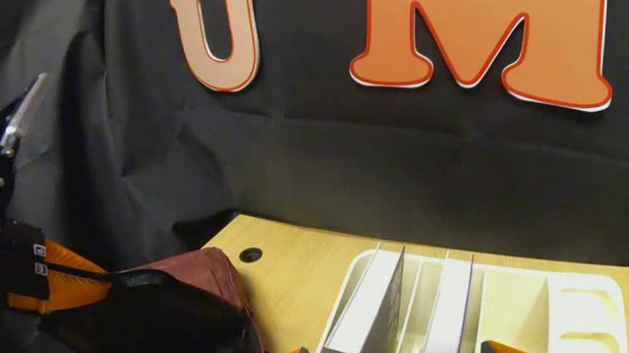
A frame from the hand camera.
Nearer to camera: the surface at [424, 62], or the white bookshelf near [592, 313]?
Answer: white bookshelf near [592, 313]
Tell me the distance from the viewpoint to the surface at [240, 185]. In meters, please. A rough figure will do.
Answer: 0.77
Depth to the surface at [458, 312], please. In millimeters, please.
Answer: 220
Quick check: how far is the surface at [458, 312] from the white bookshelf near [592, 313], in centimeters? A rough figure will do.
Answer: 18
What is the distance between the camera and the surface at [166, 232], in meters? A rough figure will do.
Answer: 0.80
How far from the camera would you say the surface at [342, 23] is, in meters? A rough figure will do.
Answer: 0.42
